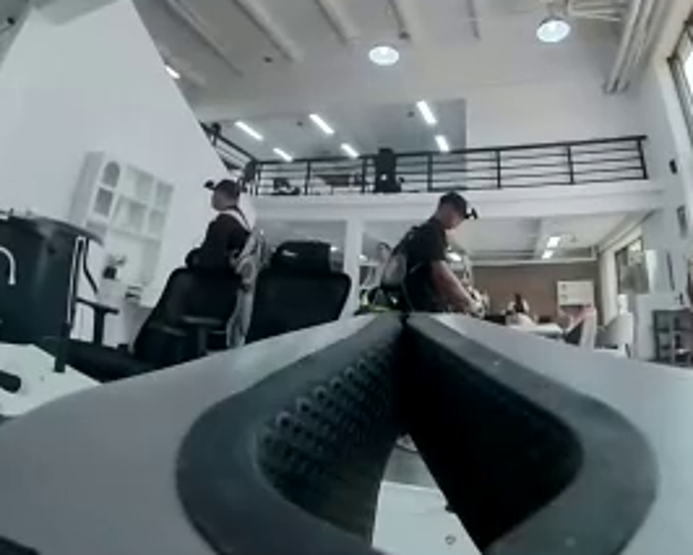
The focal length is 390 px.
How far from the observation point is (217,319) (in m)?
2.156

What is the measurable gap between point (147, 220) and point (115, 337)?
48.80 inches

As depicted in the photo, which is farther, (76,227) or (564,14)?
(564,14)

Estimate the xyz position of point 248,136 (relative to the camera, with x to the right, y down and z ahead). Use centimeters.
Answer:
(-239.1, -318.9, 879.9)

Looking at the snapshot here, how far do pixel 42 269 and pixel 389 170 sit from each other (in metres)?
6.140

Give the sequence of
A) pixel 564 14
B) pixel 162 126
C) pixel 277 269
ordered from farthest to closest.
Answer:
pixel 564 14, pixel 162 126, pixel 277 269

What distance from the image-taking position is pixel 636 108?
534.5 centimetres

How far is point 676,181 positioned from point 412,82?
5.078 metres

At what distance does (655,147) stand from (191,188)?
277.35 inches

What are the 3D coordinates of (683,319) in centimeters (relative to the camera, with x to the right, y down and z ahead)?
(451.3, 95.5, 451.1)

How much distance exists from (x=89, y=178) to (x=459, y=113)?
639.4cm

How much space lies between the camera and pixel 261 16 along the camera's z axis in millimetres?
6391

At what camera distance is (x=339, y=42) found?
7363 millimetres

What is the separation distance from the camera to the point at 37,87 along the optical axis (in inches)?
97.46

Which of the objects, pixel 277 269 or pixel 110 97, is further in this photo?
pixel 110 97

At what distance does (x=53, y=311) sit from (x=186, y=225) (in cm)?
260.3

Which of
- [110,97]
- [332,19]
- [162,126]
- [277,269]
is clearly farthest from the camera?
[332,19]

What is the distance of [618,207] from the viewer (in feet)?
18.227

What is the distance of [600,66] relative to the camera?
5477mm

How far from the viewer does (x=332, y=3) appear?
5965 millimetres

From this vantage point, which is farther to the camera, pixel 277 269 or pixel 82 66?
pixel 82 66

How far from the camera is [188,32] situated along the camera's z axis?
6.891 meters

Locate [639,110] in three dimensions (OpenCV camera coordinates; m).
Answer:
(5.215, -2.564, 5.329)
